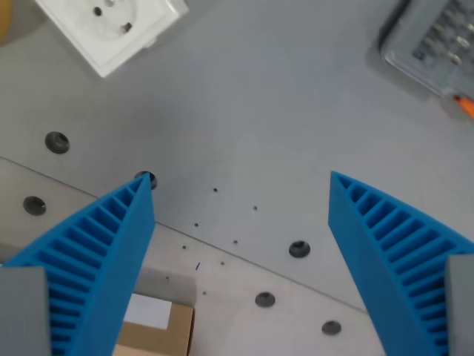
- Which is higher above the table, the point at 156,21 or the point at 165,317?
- The point at 156,21 is higher.
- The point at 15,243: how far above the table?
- Its height is 0.0 cm.
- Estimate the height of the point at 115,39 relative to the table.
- Its height is 4.7 cm.
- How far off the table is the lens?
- It's 31.8 cm up.
